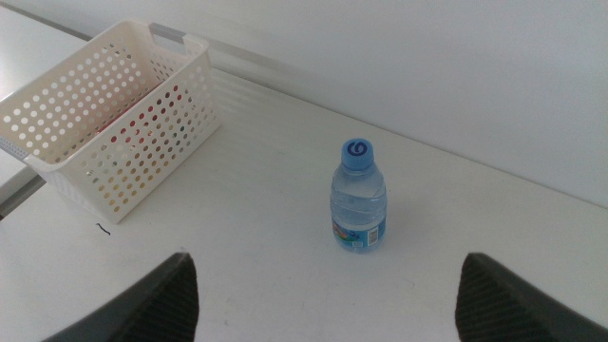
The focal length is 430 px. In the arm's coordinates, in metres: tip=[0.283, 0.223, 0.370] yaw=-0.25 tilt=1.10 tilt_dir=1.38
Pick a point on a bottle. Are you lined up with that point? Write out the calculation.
Bottle: at (357, 181)
Where the gripper would land, going straight down: below the picture
Gap right in the picture ≈ 0.023 m
Gap up in the picture ≈ 0.227 m
Picture right, in the arm's axes = (cos(yaw), sin(yaw)) = (cos(-0.25), sin(-0.25)) = (0.969, -0.247)
Picture up, in the arm's axes = (-sin(yaw), cos(yaw)) = (0.247, 0.969)
Move = gap right * picture right + gap up * picture up = 0.023 * (0.969, -0.247) + 0.227 * (0.247, 0.969) = (0.078, 0.214) m
Target = tip + move = (0.283, 0.223) + (0.078, 0.214) = (0.361, 0.437) m
Length of the move = sqrt(0.078^2 + 0.214^2) = 0.228 m
Lined up (within 0.02 m)? 0.228 >= 0.02, so no
